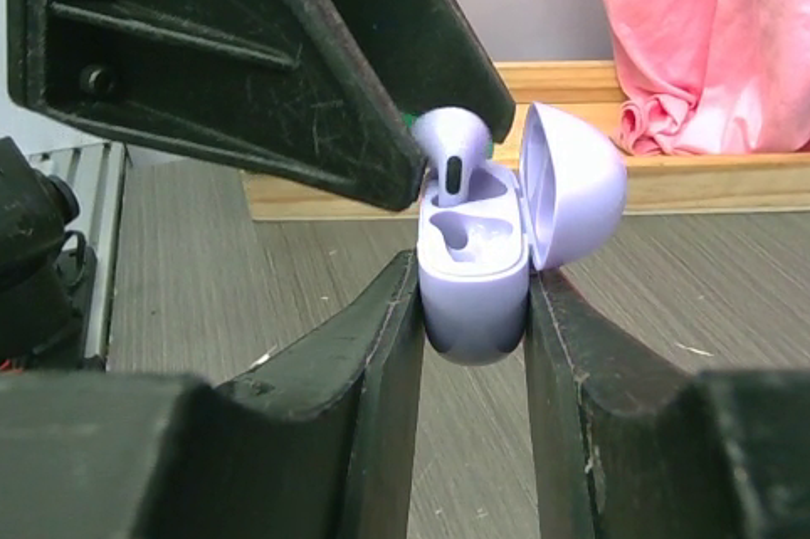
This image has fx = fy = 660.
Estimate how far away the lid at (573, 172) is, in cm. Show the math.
Physical span ~ 2.7 cm
Edge pixels: (573, 116), (573, 261)
Span in the image = 261 - 116 = 145 px
Depth = focal length * physical span / span in the image = 660 * 2.7 / 145 = 12.3 cm
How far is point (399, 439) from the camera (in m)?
0.101
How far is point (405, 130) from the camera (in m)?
0.134
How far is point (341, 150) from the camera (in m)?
0.134
